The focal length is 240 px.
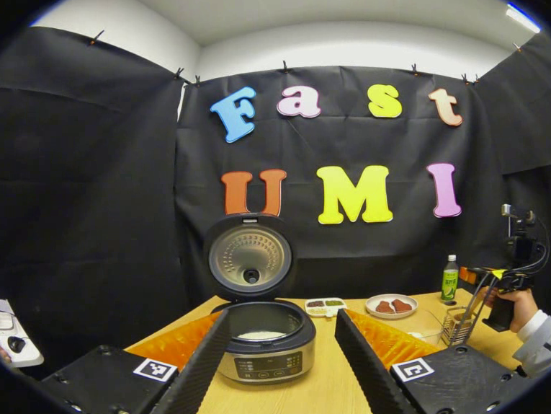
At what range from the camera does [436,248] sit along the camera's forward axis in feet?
2.772

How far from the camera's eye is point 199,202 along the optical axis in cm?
106.4

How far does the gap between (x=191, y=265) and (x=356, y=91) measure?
1.287 m

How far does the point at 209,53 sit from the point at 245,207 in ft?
5.277

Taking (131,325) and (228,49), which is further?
(228,49)

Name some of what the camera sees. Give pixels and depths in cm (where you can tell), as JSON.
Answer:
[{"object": "rice cooker", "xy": [266, 341], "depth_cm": 34.6}, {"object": "plate", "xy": [391, 306], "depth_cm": 67.2}, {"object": "wooden table", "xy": [314, 406]}, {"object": "small divided dish", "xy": [325, 305], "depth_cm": 77.6}, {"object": "green-labelled bottle", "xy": [449, 279], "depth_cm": 60.8}, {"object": "wire chopstick holder", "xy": [457, 325]}]

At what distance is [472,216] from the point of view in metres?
0.769

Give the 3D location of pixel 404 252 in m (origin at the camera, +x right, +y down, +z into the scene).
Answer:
(0.562, 0.222, 0.874)

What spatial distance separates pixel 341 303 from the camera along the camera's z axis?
2.561ft

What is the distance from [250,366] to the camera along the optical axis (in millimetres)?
315

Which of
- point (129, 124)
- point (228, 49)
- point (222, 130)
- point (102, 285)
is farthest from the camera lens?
point (228, 49)

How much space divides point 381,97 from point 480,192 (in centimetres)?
72.6

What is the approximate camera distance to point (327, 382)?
0.331 m

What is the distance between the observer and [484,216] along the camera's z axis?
0.731 metres

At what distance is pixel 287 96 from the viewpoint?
3.472 feet

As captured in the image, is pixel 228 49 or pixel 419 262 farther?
pixel 228 49

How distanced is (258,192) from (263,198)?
0.119 feet

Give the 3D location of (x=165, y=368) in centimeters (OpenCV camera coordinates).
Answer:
(-4.7, 7.4, 6.3)
